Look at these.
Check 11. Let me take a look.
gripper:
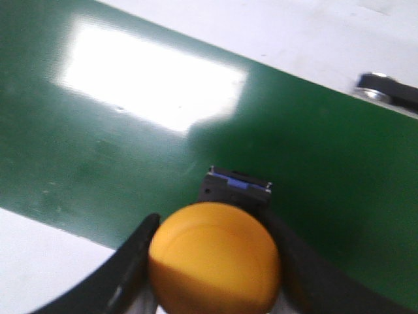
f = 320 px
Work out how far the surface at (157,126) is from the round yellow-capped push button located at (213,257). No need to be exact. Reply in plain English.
It's about 14 cm.

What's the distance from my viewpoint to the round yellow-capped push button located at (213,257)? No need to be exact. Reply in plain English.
9 cm, roughly.

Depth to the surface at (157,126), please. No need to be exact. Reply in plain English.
I'd estimate 21 cm.

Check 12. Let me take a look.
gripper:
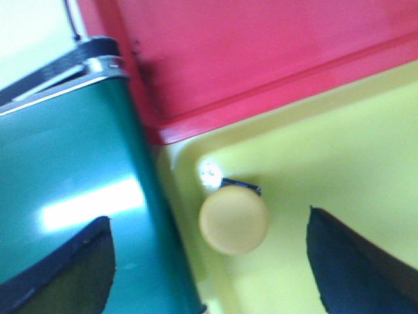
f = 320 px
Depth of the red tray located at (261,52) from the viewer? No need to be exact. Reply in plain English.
25 cm or so.

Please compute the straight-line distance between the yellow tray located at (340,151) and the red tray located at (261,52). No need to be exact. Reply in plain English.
It comes to 10 cm.

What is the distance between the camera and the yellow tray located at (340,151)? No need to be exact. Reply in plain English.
It's roughly 25 cm from the lens.

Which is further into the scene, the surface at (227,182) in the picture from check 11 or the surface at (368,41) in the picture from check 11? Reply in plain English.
That would be the surface at (368,41) in the picture from check 11.

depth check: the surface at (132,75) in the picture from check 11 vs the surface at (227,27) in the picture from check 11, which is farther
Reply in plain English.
The surface at (227,27) in the picture from check 11 is further.

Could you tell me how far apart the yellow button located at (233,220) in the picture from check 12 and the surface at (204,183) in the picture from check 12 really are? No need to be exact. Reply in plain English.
It comes to 8 cm.

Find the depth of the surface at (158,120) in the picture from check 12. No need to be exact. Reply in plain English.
It's roughly 24 cm from the lens.

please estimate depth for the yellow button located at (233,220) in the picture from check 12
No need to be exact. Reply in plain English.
Its depth is about 17 cm.

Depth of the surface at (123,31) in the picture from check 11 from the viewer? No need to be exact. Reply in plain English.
Approximately 21 cm.

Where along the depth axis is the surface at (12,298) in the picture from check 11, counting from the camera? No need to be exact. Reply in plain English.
Depth: 30 cm.

